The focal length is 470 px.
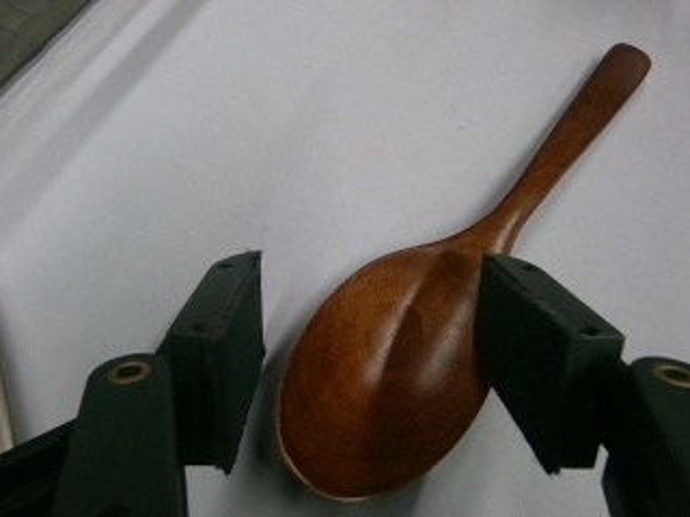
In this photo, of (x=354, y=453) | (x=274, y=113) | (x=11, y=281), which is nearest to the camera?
(x=354, y=453)

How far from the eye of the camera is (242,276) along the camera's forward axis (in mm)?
83

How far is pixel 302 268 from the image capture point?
0.12 m

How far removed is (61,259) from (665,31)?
23.2cm

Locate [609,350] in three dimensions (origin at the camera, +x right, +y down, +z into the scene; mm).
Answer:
(36, 13, 65)

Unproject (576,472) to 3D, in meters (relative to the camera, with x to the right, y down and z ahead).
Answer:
(0.053, 0.050, 0.109)

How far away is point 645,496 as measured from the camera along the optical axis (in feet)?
0.18

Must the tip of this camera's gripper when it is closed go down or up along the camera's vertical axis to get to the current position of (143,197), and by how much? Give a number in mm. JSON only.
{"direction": "up", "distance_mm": 25}

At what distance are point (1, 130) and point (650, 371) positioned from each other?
0.537 ft

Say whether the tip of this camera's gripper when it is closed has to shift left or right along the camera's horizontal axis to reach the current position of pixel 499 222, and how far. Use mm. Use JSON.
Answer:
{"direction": "right", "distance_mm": 30}

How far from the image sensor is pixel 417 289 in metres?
0.10

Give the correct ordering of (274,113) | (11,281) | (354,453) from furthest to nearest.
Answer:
(274,113) > (11,281) > (354,453)

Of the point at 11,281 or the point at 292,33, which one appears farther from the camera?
the point at 292,33

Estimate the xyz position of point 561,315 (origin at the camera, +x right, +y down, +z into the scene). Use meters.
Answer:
(0.032, 0.009, 0.070)

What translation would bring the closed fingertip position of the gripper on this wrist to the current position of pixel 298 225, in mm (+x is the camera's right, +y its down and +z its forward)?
(-19, -17, 16)

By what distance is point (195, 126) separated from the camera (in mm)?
140

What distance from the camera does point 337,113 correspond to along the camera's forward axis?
15.0 cm

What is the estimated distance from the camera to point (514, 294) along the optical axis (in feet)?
0.27

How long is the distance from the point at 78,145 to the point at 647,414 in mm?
145

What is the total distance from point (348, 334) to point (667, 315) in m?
0.10

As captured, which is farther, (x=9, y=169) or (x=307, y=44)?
(x=307, y=44)

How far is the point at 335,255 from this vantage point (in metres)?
0.13

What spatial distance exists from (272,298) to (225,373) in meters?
0.05

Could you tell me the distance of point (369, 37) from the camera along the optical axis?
0.17 meters

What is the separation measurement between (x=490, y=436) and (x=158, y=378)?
8.3cm

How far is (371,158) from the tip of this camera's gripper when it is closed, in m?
0.05

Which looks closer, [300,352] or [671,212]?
[300,352]
